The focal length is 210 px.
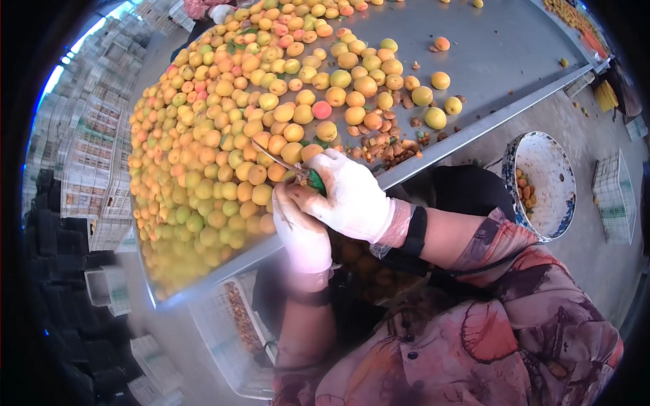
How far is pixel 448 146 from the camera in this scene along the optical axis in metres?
0.309

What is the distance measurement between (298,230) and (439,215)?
0.568 ft

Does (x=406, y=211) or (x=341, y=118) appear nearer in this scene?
(x=406, y=211)

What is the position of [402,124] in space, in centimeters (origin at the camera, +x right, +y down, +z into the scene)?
(12.5, -17.0, 37.9)

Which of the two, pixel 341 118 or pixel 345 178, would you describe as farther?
pixel 341 118

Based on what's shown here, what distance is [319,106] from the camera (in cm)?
38.7

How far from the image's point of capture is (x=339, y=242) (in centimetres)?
54.2

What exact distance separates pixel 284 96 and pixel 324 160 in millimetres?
330

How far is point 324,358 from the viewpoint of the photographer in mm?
263

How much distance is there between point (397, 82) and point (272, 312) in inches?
20.47

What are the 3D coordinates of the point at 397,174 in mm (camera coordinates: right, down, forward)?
(93, -56, 321)

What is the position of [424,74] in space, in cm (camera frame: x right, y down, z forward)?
(19.7, -31.5, 38.2)

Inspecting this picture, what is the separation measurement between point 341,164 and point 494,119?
33.5cm

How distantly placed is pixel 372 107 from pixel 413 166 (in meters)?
0.167

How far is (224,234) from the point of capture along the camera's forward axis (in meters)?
0.394

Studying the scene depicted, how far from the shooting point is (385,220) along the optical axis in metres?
0.239

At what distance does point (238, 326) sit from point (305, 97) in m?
0.913

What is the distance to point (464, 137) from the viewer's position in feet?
1.001

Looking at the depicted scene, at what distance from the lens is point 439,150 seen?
1.023ft

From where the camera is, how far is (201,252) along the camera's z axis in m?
0.380
